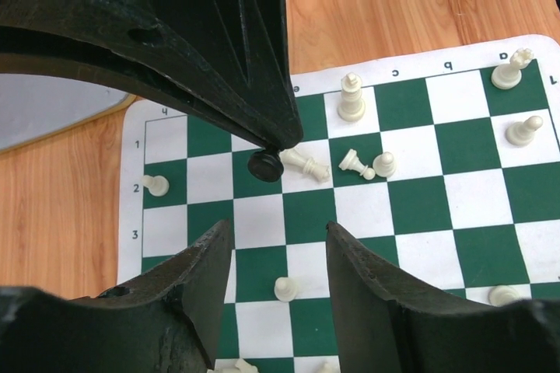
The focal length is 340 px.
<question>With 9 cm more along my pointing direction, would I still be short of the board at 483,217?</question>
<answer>No.</answer>
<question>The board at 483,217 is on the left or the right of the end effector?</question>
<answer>Right.</answer>
